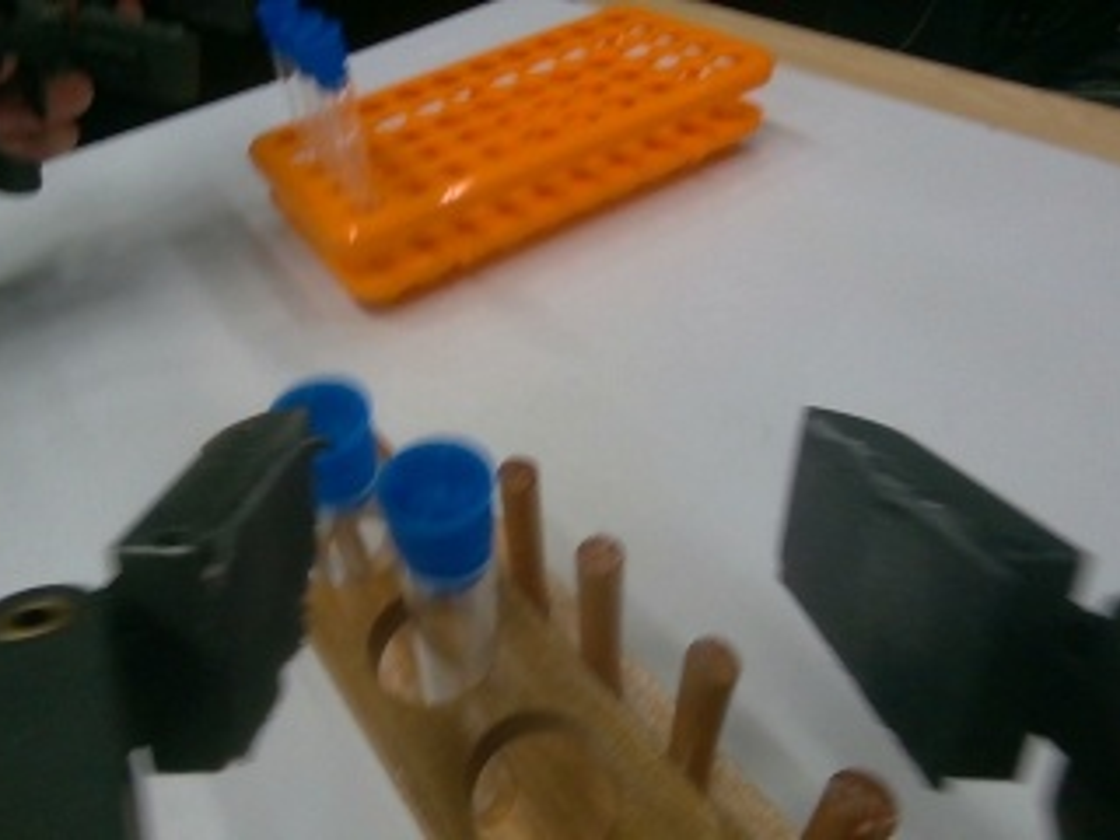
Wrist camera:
<question>Tell me the width of the blue-capped tube located at (435, 481) in the real world. Give it in inches.</question>
<answer>0.5 inches.</answer>
<question>Which is further off, the orange rack located at (523, 134) or the blue-capped tube located at (435, 481)?</question>
<answer>The orange rack.</answer>
<question>how far is it the blue-capped tube located at (435, 481) to the orange rack located at (523, 134)
Give it in inches.</question>
<answer>11.1 inches.</answer>
